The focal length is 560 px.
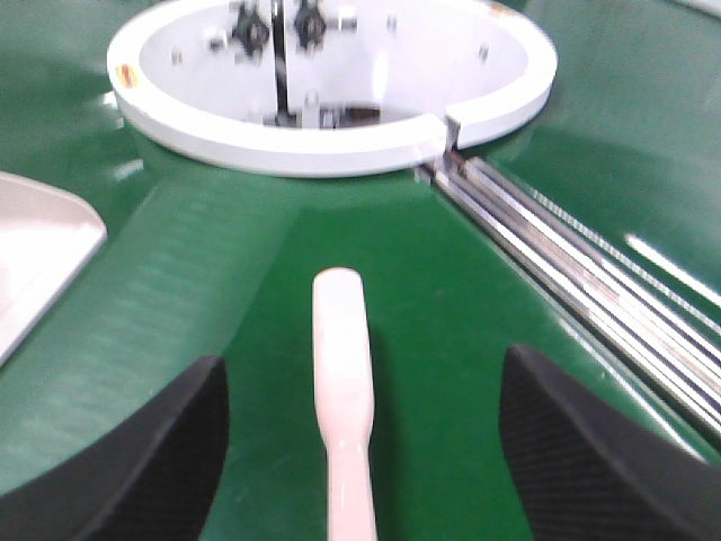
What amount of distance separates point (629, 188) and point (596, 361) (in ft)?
0.919

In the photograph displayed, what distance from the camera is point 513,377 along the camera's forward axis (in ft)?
0.356

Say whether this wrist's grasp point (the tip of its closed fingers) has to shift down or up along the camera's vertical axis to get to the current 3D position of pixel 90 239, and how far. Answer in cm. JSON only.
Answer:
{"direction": "up", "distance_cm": 4.3}

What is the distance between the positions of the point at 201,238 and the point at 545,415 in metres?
0.485

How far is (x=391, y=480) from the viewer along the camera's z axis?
0.367 m

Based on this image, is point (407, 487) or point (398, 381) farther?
point (398, 381)

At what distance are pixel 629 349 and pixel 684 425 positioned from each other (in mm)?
71

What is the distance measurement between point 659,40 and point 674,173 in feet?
1.544

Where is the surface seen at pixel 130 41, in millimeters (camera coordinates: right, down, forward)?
(-330, -300, 794)

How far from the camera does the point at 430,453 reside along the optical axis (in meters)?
0.383

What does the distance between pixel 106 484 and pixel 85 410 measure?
373mm

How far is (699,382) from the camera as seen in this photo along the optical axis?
0.437m

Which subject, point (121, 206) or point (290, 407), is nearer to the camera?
point (290, 407)

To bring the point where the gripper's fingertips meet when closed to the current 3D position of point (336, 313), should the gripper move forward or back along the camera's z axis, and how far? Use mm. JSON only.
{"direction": "forward", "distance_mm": 278}

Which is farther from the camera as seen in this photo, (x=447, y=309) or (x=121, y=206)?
(x=121, y=206)

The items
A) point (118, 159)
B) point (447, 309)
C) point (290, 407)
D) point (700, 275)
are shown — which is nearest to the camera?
point (290, 407)

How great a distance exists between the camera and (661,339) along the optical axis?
0.469 meters

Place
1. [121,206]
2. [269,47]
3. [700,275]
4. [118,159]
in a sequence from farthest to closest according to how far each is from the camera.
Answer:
[269,47]
[118,159]
[121,206]
[700,275]

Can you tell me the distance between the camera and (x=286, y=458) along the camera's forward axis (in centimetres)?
37.5

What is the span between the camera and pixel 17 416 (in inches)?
15.39

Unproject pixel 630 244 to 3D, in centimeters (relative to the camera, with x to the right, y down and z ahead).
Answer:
(26.9, -0.9, 56.4)

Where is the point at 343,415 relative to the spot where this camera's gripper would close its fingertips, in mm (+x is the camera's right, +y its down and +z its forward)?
(-12, 67, 213)

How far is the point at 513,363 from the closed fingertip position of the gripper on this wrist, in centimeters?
3.3

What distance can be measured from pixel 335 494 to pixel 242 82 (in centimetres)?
88.3

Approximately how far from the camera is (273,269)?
20.12 inches

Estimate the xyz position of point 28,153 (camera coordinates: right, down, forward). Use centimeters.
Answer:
(-38.1, -11.3, 63.9)

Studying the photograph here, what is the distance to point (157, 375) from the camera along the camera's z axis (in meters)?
0.419
